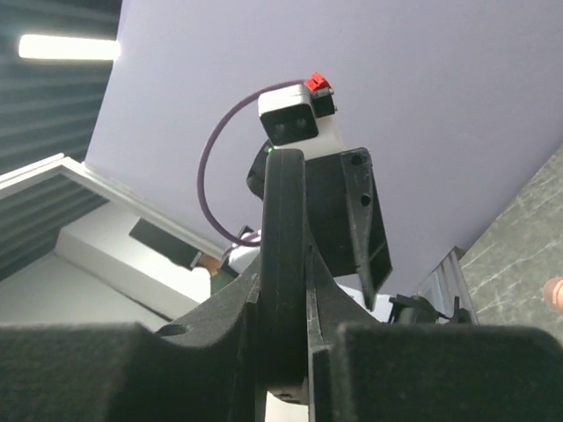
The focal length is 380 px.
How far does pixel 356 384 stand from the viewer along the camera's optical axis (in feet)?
0.101

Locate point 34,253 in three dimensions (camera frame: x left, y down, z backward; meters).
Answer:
(2.098, 0.363, -3.363)

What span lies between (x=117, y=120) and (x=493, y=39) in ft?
2.619

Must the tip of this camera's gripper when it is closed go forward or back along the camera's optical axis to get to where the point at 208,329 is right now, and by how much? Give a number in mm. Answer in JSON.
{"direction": "back", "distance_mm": 75}

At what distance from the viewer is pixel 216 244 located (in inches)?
37.93

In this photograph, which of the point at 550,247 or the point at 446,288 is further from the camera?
the point at 446,288

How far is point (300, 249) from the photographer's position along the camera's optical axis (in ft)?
0.345

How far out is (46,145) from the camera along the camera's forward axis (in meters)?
2.879

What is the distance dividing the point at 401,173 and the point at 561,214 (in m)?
0.304

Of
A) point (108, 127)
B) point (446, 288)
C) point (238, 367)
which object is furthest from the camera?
point (108, 127)

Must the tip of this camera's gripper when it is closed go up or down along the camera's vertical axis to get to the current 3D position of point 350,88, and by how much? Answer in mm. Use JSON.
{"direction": "up", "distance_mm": 260}

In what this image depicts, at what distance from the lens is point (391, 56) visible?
703 mm

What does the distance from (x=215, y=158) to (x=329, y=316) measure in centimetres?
82.6

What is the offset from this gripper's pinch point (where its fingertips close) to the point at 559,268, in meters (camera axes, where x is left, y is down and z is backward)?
(-0.390, 0.064, -0.363)

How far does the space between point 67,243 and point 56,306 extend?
58.8 centimetres

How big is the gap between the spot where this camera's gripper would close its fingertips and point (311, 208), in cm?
16.3

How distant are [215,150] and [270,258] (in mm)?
795

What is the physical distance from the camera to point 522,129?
0.698 m

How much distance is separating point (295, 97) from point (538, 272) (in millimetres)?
490

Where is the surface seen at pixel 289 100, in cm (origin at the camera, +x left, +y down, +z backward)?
(-0.7, -8.5, -29.3)

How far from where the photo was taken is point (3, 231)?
291.2 cm

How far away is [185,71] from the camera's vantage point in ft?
2.662

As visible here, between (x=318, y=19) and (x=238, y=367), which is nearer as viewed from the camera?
(x=238, y=367)

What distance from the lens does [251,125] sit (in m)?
0.824

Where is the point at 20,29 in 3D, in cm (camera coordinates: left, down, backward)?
(148.2, -103.5, -224.2)

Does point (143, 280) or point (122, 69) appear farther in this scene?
point (143, 280)

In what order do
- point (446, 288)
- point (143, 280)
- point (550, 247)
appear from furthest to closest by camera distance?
point (143, 280)
point (446, 288)
point (550, 247)
